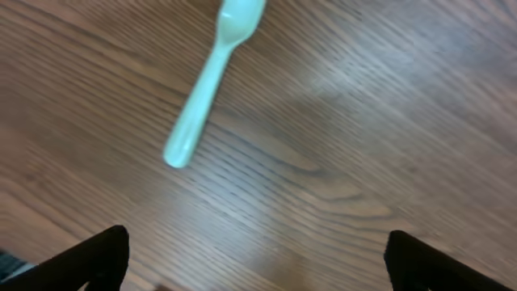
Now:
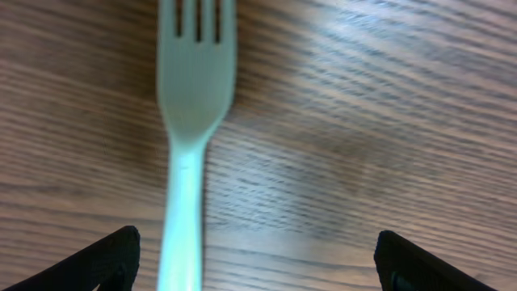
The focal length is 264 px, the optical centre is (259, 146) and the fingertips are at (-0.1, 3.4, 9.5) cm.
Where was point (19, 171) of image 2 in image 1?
[122, 38]
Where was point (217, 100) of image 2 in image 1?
[246, 26]
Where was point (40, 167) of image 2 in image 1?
[135, 39]
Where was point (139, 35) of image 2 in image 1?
out of view
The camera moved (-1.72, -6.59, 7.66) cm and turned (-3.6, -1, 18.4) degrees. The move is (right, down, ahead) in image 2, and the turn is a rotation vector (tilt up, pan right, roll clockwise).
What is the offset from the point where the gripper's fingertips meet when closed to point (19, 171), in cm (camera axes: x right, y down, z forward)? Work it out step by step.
Same point in image 1: (122, 38)
Lens distortion: small
Without the rotation = (122, 38) rotated by (3.6, 1, -18.4) degrees = (95, 69)
Shift in y = 69 - 171 = -102 px
Pixels from centre = 69 - 146 = -77 px
Depth = (focal length * move down - pixels from centre * move ahead) / shift = (264 * (-6.59) - (-77) * 7.66) / (-102) = (-1739.76 - (-589.82)) / (-102) = -1149.94 / (-102) = 11.3 cm
Right of the camera = (x - centre x) * depth / focal length = (19 - 259) * 11.3 / 264 = -10.3 cm
Down from the camera = (y - centre y) * depth / focal length = (171 - 146) * 11.3 / 264 = 1.1 cm
From the fingertips = (right, down, depth) - fingertips = (-10.3, 1.1, 11.3) - (-0.1, 3.4, 9.5) = (-10.2, -2.3, 1.8) cm
Between the fingers? no
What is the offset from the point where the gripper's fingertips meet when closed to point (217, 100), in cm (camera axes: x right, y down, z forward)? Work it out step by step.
Same point in image 1: (246, 26)
Lens distortion: small
Without the rotation = (246, 26) rotated by (3.6, 1, -18.4) degrees = (209, 16)
Shift in y = 16 - 100 = -84 px
Pixels from centre = 16 - 146 = -130 px
Depth = (focal length * move down - pixels from centre * move ahead) / shift = (264 * (-6.59) - (-130) * 7.66) / (-84) = (-1739.76 - (-995.8)) / (-84) = -743.96 / (-84) = 8.9 cm
Right of the camera = (x - centre x) * depth / focal length = (217 - 259) * 8.9 / 264 = -1.4 cm
Down from the camera = (y - centre y) * depth / focal length = (100 - 146) * 8.9 / 264 = -1.6 cm
From the fingertips = (right, down, depth) - fingertips = (-1.4, -1.6, 8.9) - (-0.1, 3.4, 9.5) = (-1.3, -5.0, -0.6) cm
Between the fingers? no
